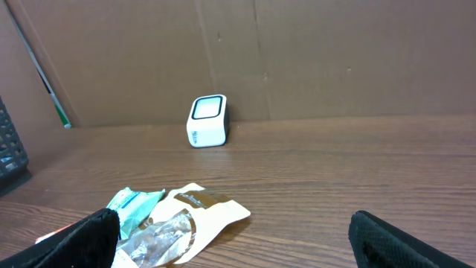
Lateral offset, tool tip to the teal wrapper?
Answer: Left: 16.2 centimetres.
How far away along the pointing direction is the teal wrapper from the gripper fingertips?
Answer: About 22.1 centimetres.
